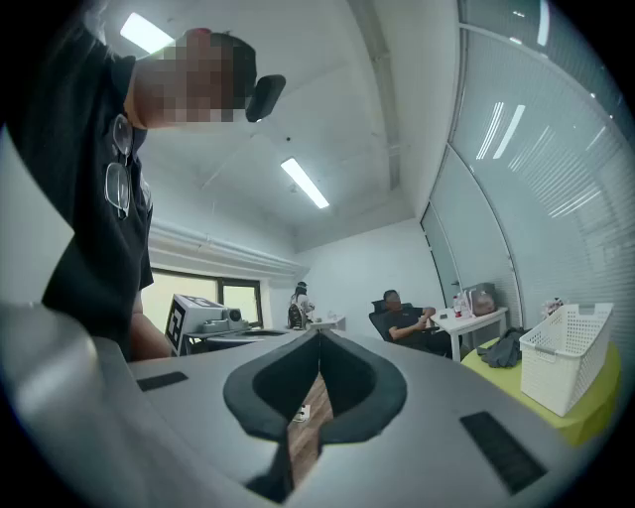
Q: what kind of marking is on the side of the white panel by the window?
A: A black-and-white square marker pattern
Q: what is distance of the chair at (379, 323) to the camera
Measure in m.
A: 1.70 metres
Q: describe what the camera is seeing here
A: A fisheye view of a white office-like room with black gripper jaws in front, a person standing close on the left, others further back, and a white basket on a yellow-green surface at right.
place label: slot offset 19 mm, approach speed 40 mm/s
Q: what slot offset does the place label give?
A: The slot offset is 19 mm.
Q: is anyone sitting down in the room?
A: Yes, a person in dark clothes is sitting in a chair by the white table.
